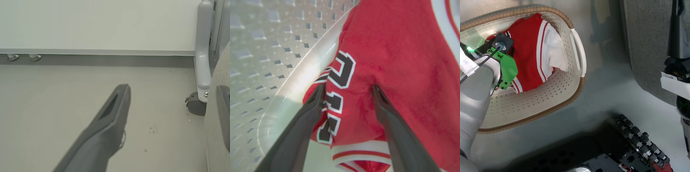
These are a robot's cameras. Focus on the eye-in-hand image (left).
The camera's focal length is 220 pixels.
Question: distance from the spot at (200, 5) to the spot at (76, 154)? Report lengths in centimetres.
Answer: 55 cm

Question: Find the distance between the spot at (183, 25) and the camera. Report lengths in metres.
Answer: 0.57 m

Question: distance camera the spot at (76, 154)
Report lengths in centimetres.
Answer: 8 cm

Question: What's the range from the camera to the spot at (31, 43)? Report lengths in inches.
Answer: 29 in

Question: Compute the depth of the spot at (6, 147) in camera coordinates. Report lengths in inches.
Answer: 23 in

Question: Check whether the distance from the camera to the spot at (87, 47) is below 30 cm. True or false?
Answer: false

